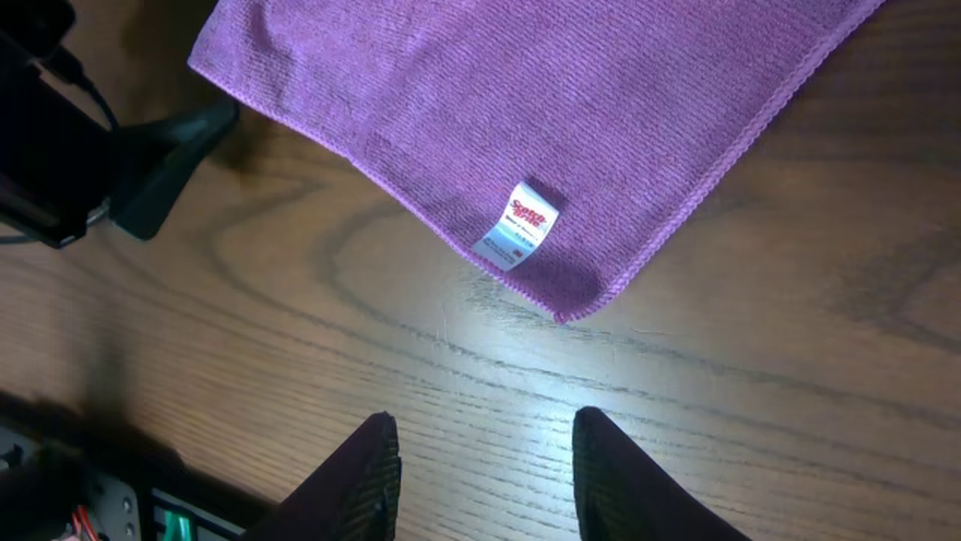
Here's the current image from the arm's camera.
Prompt: Roughly how long would you say the tag is?
[1] 34 millimeters
[2] 63 millimeters
Response: [1]

Prompt: Do you know how wide the tag is? (in mm)
Response: 20 millimeters

Prompt: Need depth of the tag from the camera.
[1] 206 millimeters
[2] 436 millimeters
Response: [1]

Prompt: i need the depth for the cloth
[1] 373 millimeters
[2] 187 millimeters
Response: [2]

